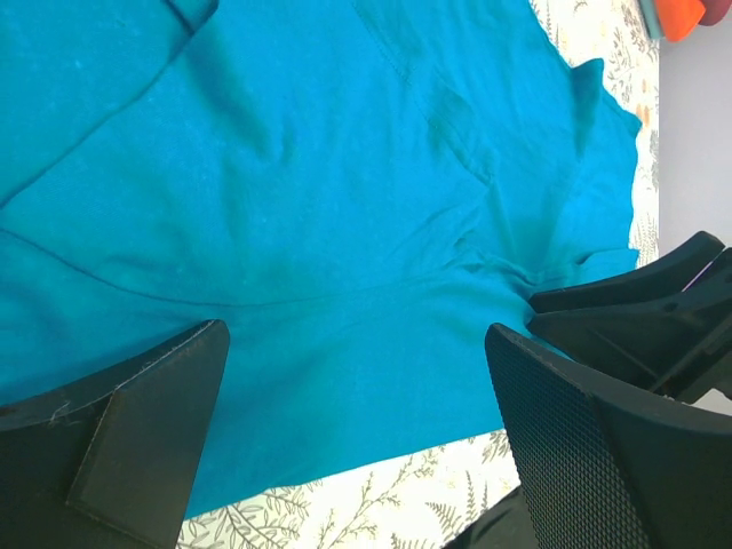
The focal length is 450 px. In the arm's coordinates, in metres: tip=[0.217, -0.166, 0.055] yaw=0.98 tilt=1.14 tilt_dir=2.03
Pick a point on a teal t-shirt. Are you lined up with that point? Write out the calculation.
Teal t-shirt: pixel (355, 182)
Spot straight below the gripper: (285, 327)
Gap right in the picture: about 0.034 m
Gap up in the picture: about 0.062 m
Picture right, in the arm's axes = (cos(yaw), sin(yaw)) = (cos(0.98), sin(0.98)) = (0.557, 0.830)
Picture up, in the arm's axes = (-sin(yaw), cos(yaw)) = (-0.830, 0.557)
Move = gap right * picture right + gap up * picture up = 0.034 * (0.557, 0.830) + 0.062 * (-0.830, 0.557) = (-0.033, 0.063) m
Goal = tip + move = (0.217, -0.166) + (-0.033, 0.063) = (0.184, -0.103) m
Distance to move = sqrt((-0.033)^2 + 0.063^2) = 0.071 m
Lined up (within 0.02 m)? 0.071 >= 0.02, so no
